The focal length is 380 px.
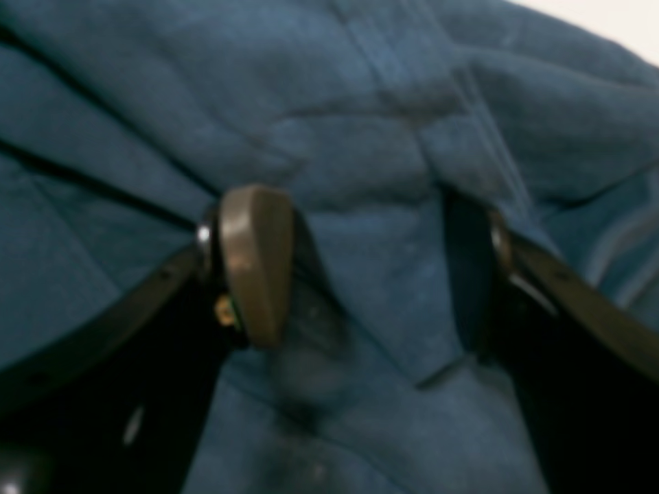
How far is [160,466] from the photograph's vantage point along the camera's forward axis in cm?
7.4

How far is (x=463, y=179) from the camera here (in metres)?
0.101

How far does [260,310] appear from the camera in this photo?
3.45 inches

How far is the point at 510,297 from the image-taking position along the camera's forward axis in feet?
0.259

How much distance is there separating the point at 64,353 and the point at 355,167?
0.073 meters

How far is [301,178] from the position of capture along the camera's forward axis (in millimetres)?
106

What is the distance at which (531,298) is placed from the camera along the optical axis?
73 mm

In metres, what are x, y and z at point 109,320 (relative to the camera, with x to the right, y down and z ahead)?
(-0.038, 0.013, 0.070)

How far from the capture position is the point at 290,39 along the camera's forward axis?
9.9 centimetres

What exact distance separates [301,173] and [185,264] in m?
0.039

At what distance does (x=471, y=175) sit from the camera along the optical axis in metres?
0.101

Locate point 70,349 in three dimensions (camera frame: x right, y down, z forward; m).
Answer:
(-0.040, 0.016, 0.063)

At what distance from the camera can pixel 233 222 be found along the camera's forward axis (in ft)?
0.268

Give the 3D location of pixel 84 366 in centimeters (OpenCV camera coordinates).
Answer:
(-3.5, 1.7, 5.9)
